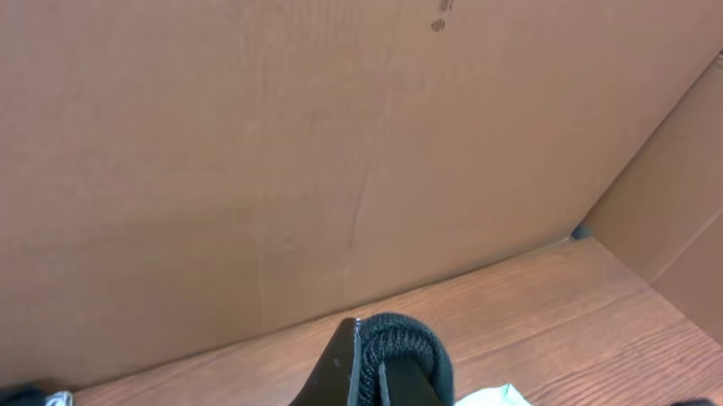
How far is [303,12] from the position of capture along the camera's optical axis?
0.328 metres

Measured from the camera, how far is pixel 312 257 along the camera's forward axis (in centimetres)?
58.3

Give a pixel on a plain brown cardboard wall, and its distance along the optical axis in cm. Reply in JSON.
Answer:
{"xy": [226, 139], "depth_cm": 38.5}

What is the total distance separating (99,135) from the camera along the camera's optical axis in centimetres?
33.4

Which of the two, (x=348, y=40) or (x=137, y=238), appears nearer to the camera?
(x=348, y=40)

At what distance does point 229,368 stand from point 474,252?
0.507 meters

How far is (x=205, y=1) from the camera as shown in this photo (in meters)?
0.295

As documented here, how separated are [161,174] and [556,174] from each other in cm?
65.2

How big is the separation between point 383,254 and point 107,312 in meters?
0.397

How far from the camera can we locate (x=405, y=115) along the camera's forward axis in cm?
45.9

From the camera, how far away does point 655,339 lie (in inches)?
29.56

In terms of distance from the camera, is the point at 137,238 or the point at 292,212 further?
the point at 292,212

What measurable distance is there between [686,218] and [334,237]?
2.368 feet

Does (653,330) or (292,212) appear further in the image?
(653,330)

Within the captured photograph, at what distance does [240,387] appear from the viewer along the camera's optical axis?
615 mm

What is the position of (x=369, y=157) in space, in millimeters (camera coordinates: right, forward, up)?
(10, 484, 56)

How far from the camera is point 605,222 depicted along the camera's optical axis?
0.934 meters

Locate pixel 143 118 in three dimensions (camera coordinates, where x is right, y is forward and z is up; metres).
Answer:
(-0.188, 0.338, 0.073)
